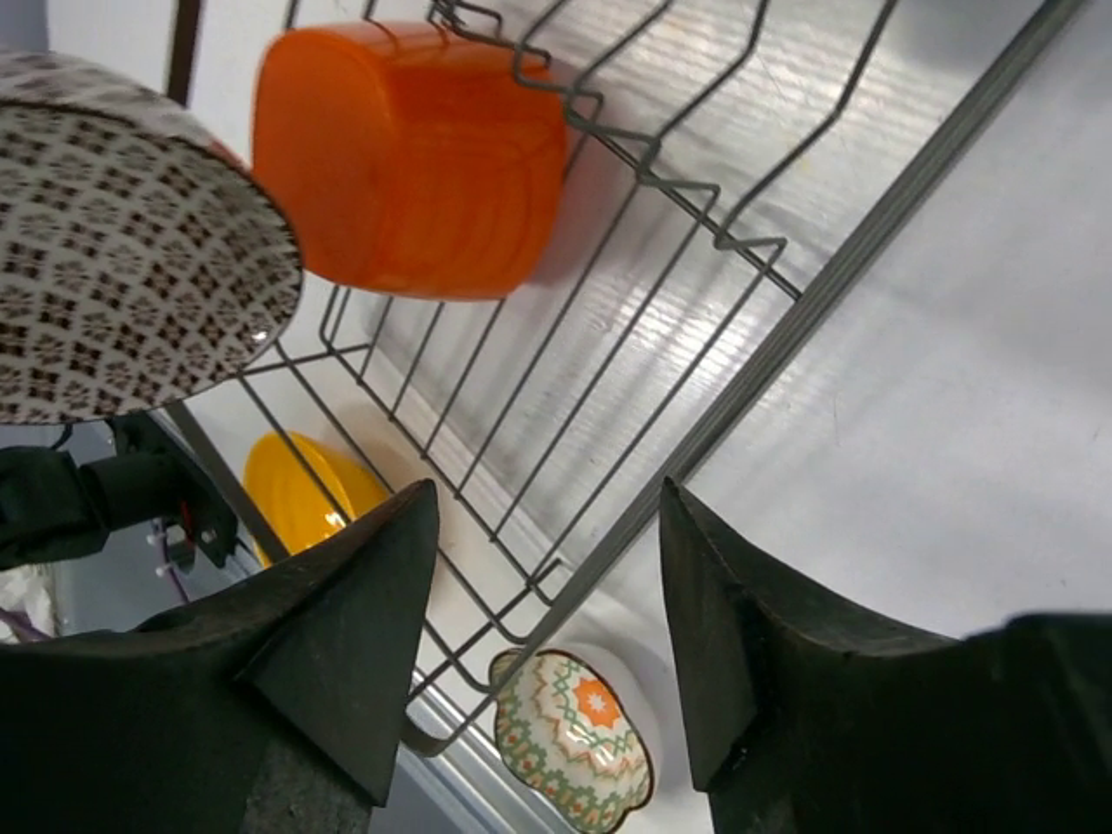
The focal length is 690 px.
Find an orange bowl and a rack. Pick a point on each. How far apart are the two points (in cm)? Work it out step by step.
Orange bowl: at (410, 164), depth ≈ 22.8 cm
Rack: at (549, 403), depth ≈ 33.8 cm
Offset across the image ≈ 9.0 cm
Depth offset = 33.8 - 22.8 = 11.0 cm
Distance = √(offset across the image² + depth offset²) = √(9.0² + 11.0²) = 14.2 cm
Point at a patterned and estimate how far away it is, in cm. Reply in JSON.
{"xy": [152, 268], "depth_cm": 19.0}
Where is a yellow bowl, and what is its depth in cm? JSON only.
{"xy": [299, 511], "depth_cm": 45.8}
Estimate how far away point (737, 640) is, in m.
0.074
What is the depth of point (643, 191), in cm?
28.2
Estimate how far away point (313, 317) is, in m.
0.439
